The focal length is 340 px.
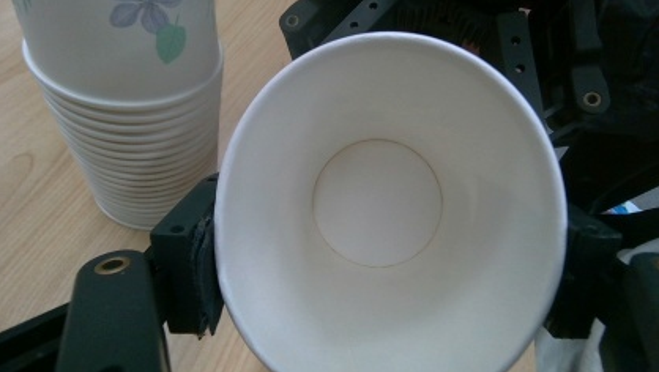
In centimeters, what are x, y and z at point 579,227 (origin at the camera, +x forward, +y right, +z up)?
(6.6, 4.8, -0.8)

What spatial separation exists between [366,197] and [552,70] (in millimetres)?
85

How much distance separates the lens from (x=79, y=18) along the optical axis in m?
0.10

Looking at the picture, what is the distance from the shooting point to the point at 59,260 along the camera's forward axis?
18.0 cm

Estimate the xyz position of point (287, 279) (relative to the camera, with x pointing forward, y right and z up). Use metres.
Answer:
(0.085, -0.010, -0.023)

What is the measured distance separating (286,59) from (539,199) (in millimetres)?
298

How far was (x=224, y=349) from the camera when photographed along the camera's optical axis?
179 mm

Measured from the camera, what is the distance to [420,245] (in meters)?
0.11

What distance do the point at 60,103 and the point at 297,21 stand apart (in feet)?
0.31

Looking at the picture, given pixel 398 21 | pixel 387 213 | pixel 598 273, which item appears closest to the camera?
pixel 598 273

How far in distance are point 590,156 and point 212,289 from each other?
17.29 inches

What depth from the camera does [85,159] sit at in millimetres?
156

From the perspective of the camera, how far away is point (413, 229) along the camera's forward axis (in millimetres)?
108

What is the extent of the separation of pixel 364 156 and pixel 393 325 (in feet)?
0.16

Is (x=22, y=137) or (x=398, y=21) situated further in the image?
(x=22, y=137)

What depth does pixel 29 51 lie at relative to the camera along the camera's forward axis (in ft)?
0.40

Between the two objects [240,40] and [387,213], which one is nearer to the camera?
[387,213]

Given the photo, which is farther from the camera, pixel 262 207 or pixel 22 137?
pixel 22 137

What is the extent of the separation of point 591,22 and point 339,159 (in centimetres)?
10.0

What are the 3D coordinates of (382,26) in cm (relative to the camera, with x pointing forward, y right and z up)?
(13.0, 2.0, 6.1)

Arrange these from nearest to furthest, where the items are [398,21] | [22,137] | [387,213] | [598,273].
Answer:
1. [598,273]
2. [387,213]
3. [398,21]
4. [22,137]

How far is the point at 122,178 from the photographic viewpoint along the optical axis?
16.0cm

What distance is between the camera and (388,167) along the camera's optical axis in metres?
0.10
